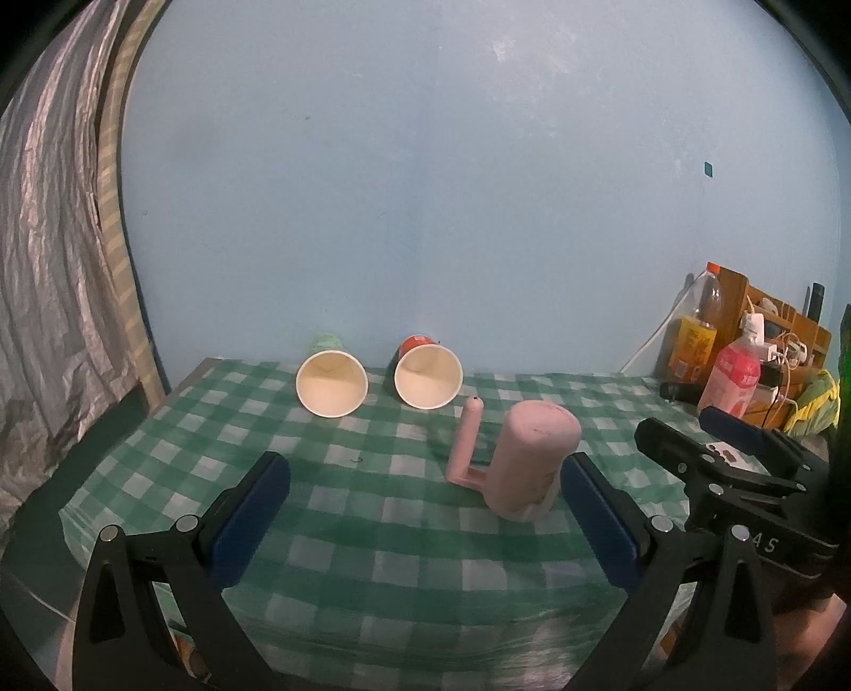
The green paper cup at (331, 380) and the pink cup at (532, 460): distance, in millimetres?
277 millimetres or so.
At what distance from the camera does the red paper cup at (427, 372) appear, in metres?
Its depth is about 0.476 metres.
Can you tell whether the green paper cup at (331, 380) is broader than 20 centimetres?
No.
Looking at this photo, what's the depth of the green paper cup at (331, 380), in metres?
Around 0.418 metres.
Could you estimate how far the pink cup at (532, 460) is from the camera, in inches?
9.4 inches.
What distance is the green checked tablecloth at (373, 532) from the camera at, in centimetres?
Around 24.8 centimetres.
